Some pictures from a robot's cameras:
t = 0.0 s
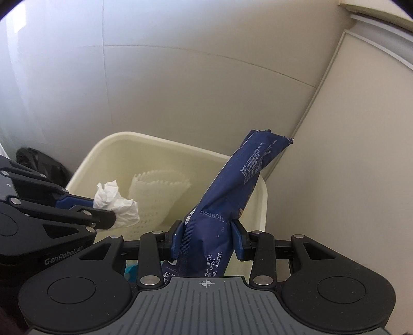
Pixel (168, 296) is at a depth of 0.05 metres.
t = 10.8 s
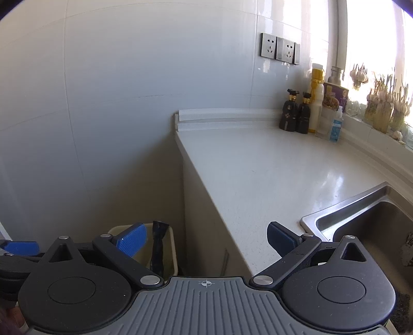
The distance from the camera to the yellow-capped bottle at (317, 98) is 0.57 metres.
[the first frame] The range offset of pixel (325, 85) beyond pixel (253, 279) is 0.16 metres.
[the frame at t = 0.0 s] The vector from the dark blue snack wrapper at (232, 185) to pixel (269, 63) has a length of 0.21 metres.
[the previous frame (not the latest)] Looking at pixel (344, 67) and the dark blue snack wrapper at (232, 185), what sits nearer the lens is the dark blue snack wrapper at (232, 185).
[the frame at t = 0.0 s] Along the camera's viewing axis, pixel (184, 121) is 0.31 metres out.
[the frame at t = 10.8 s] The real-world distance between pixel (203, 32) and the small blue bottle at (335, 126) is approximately 0.53 metres.
